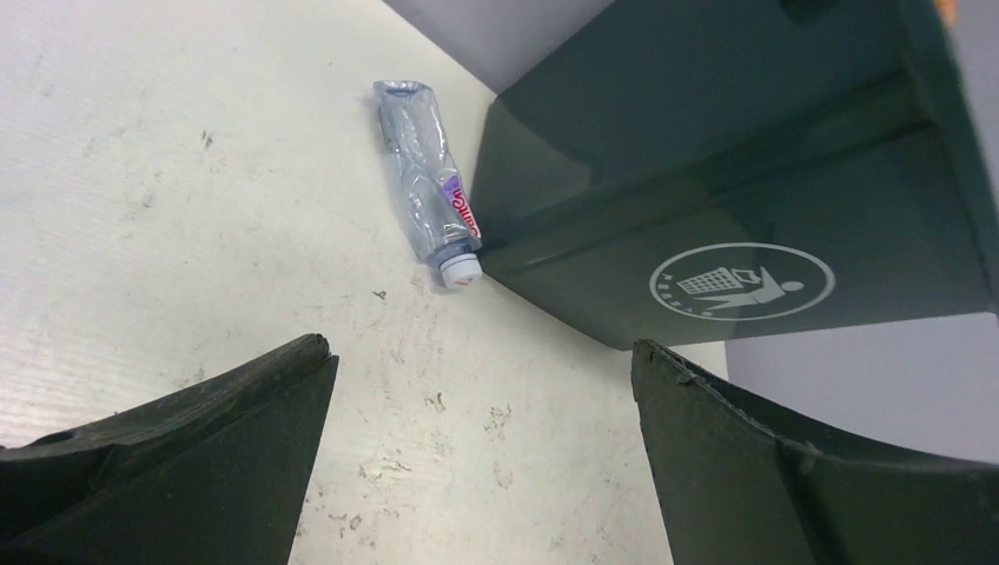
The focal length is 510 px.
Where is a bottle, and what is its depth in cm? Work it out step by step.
Location: (442, 228)
Edge pixels: (393, 82), (460, 288)
Apparent size = √((460 − 393)² + (288 − 82)²) = 217 px
Actual size ≈ 17.4 cm
Depth = focal length × actual size / apparent size = 510 × 17.4 / 217 = 40.9 cm
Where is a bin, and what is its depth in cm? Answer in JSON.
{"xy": [733, 191], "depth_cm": 30.3}
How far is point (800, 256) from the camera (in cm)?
34.3
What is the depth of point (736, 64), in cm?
29.6
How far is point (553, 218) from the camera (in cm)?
38.1
